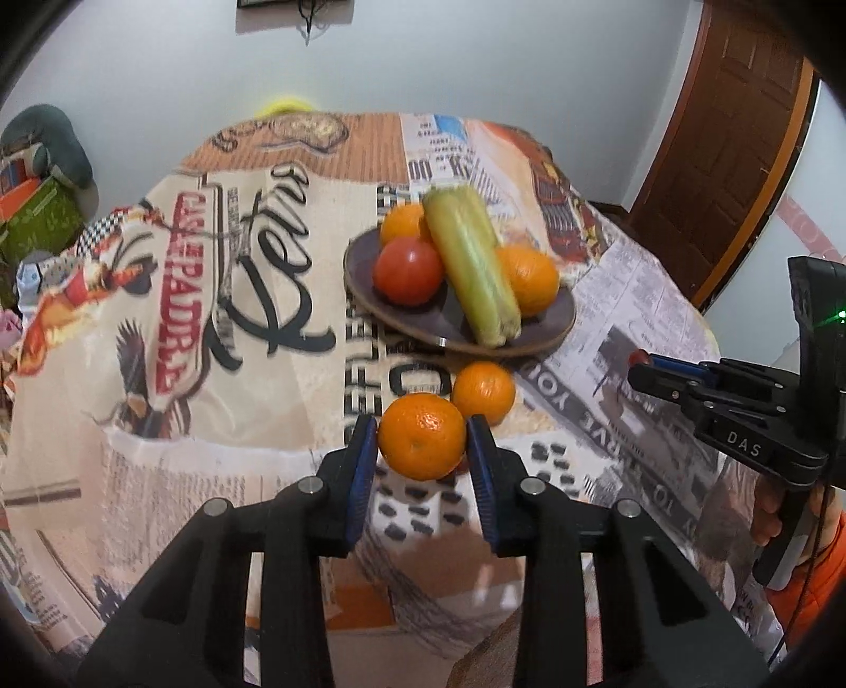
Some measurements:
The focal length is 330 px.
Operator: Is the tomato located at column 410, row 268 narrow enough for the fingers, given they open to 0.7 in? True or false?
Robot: False.
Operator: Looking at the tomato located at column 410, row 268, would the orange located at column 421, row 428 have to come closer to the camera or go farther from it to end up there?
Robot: farther
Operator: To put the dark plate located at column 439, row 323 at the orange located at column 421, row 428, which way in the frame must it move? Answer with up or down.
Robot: down
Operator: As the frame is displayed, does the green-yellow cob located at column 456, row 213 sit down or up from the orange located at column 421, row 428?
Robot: up
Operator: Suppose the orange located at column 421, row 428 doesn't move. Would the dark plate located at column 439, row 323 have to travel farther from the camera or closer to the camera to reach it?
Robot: closer
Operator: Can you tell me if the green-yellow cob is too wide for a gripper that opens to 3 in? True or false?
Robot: False.
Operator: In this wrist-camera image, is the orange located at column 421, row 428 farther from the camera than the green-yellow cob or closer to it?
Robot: closer
